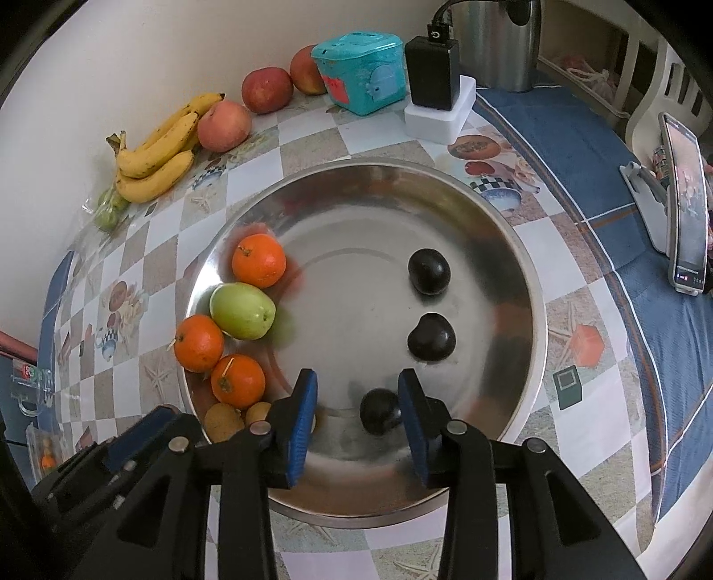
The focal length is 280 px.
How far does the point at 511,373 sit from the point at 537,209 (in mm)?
137

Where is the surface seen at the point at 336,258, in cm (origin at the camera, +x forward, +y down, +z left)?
(19.6, -3.5, 1.4)

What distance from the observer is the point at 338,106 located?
10.61 inches

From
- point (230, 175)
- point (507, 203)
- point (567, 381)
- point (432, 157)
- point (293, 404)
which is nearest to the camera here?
point (293, 404)

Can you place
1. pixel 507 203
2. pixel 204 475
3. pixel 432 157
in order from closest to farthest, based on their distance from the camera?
1. pixel 204 475
2. pixel 507 203
3. pixel 432 157

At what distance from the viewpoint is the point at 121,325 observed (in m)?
0.240

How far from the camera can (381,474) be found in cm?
13.9

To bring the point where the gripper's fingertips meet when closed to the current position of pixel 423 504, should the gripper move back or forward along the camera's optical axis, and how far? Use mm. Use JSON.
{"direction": "back", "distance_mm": 25}

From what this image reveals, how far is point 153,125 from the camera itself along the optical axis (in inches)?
11.60

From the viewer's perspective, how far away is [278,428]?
80 millimetres

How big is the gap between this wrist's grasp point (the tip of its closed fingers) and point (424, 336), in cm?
4.6

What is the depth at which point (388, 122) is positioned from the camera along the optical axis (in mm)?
240

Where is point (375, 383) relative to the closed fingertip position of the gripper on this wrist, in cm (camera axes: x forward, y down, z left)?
(3.3, 1.1, -1.1)

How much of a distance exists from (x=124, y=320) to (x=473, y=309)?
1.184 ft

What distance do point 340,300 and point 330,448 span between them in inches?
3.84

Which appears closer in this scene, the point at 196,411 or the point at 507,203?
the point at 196,411

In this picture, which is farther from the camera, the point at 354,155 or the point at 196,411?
the point at 354,155

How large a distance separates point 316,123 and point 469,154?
174mm

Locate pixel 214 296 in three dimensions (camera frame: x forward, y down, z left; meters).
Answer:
(0.173, -0.007, 0.098)

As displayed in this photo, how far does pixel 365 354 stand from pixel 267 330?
6.7 centimetres

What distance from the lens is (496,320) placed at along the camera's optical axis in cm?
14.8

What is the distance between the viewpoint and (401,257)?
0.606 feet

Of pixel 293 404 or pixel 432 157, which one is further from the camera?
pixel 432 157

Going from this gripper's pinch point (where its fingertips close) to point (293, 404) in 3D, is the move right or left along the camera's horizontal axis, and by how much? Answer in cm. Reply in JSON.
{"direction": "left", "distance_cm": 2.3}

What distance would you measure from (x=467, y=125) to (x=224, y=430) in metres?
0.332

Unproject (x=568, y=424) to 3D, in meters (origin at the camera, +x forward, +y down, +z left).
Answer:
(0.122, 0.074, -0.135)

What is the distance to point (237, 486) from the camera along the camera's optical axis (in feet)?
0.171
